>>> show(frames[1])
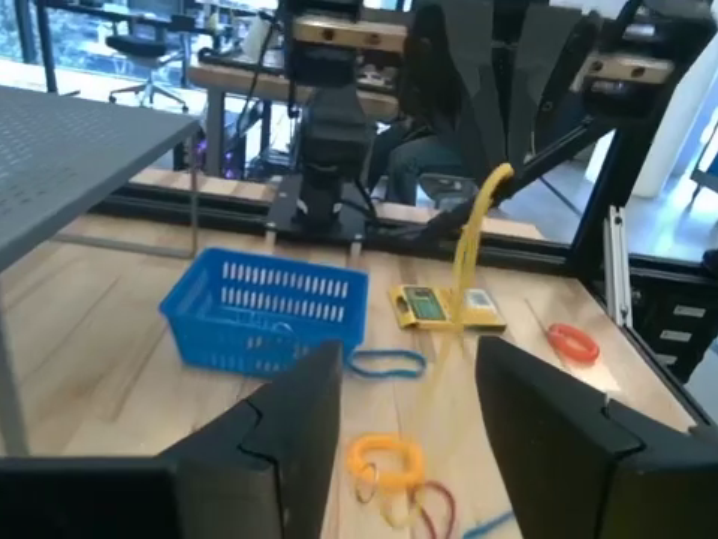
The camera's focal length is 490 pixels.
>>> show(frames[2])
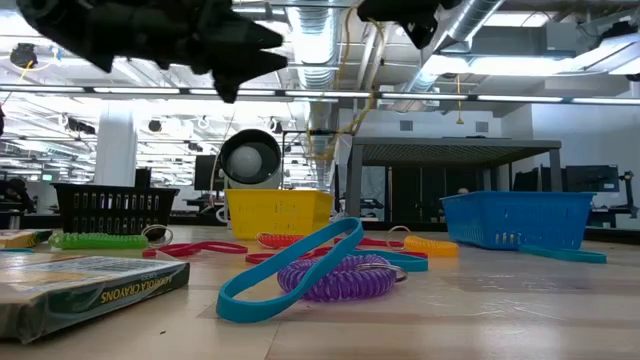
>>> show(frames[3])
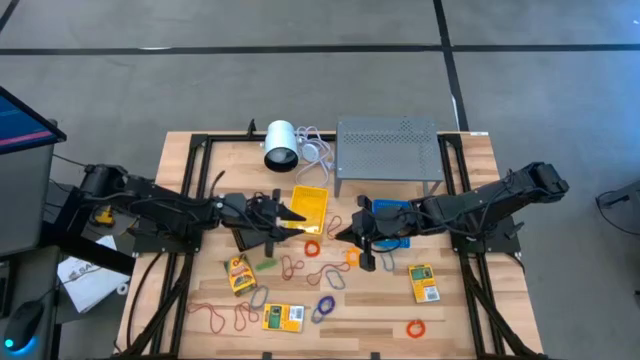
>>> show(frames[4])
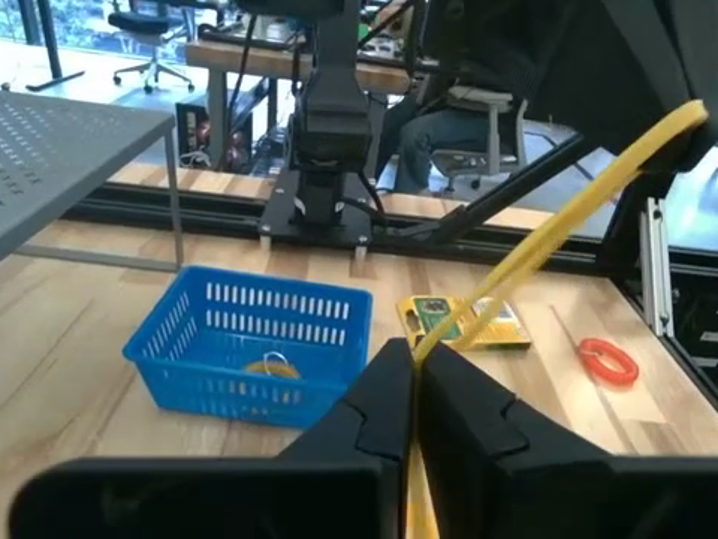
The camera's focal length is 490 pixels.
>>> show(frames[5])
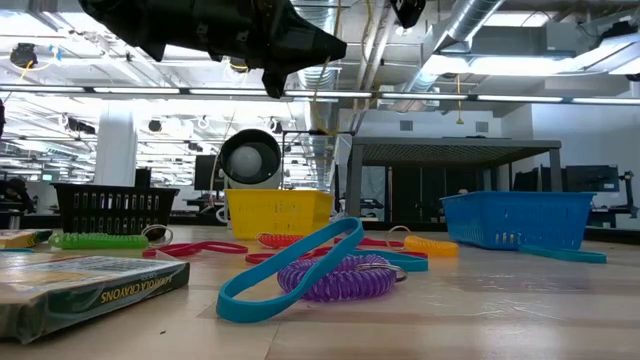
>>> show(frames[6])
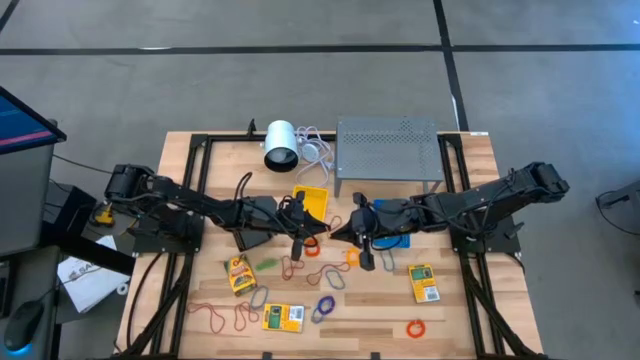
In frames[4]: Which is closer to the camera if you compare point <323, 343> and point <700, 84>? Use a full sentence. Looking at point <323, 343> and point <700, 84>, the camera sits closer to point <700, 84>.
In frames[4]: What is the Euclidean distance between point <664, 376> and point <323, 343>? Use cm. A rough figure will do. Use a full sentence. The actual distance between point <664, 376> and point <323, 343> is close to 31 centimetres.
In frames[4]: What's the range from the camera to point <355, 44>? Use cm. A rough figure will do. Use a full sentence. Point <355, 44> has a depth from the camera of 47 centimetres.
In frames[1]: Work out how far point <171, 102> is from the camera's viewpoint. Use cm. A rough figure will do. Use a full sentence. The camera sees point <171, 102> at a depth of 359 centimetres.
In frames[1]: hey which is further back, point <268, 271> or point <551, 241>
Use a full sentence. As for point <268, 271> and point <551, 241>, the farther away is point <551, 241>.
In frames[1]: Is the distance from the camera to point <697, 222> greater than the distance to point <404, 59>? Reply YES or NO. YES
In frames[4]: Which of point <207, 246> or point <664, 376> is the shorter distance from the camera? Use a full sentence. When point <207, 246> and point <664, 376> are compared by distance to the camera, the closer is point <664, 376>.
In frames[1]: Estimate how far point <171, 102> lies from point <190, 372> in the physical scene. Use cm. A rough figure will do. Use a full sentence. The real-world distance between point <190, 372> and point <171, 102> is approximately 368 centimetres.
